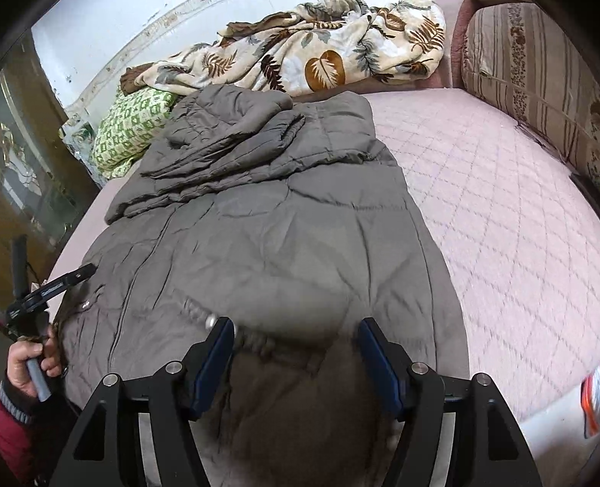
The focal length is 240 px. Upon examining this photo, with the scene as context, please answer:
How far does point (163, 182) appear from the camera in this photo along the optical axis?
278 millimetres

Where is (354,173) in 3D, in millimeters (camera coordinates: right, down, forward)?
(50, -64, 204)

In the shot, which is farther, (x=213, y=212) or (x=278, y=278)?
(x=213, y=212)

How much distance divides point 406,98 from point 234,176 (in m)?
0.44

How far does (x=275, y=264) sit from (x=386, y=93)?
21.95 inches

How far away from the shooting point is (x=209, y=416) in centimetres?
10.6

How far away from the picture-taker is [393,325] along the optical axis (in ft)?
0.37

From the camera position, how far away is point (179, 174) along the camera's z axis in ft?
0.88

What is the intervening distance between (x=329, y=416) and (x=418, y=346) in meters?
0.06

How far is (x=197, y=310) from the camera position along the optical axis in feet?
0.48

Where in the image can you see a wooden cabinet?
(25,168)

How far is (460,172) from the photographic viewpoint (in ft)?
0.71

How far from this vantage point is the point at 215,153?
0.25m

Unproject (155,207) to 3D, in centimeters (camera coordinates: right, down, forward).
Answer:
(-21.1, -5.5, 29.5)

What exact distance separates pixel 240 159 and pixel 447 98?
51.2 cm

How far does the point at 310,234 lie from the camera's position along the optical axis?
0.16 metres

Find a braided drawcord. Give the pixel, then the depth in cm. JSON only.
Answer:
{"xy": [208, 317], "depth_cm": 14.1}

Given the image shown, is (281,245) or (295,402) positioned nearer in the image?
(295,402)

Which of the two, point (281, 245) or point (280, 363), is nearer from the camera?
point (280, 363)
